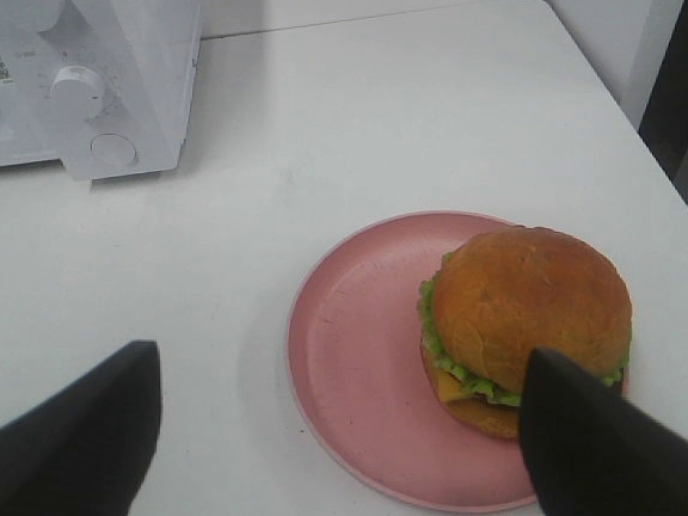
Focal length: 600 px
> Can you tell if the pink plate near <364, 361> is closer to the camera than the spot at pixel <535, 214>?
yes
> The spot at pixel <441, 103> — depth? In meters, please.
0.563m
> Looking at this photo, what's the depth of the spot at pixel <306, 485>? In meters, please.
0.352m
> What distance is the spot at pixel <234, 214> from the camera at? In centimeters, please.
49.8cm
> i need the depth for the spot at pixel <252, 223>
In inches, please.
19.2in
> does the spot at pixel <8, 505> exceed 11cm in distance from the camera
no
